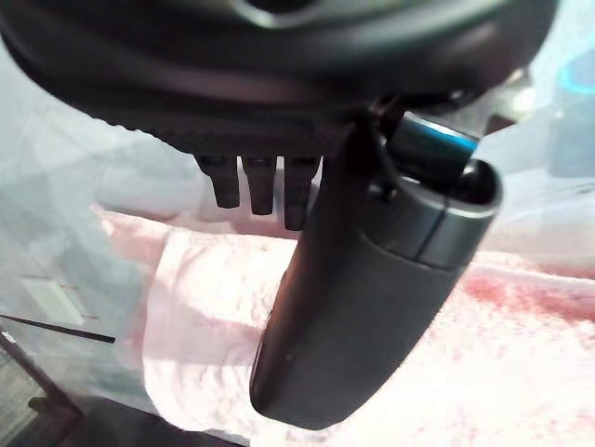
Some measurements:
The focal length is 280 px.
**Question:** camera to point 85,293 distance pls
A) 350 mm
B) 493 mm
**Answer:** A

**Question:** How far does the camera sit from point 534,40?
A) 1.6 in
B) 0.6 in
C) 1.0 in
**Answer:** A

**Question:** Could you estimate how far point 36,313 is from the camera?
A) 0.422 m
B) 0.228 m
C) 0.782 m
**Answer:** A

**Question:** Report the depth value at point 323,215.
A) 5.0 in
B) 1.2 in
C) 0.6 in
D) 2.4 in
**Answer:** D

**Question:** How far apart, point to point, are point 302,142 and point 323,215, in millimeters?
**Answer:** 20 mm

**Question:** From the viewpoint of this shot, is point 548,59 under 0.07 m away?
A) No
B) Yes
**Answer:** A

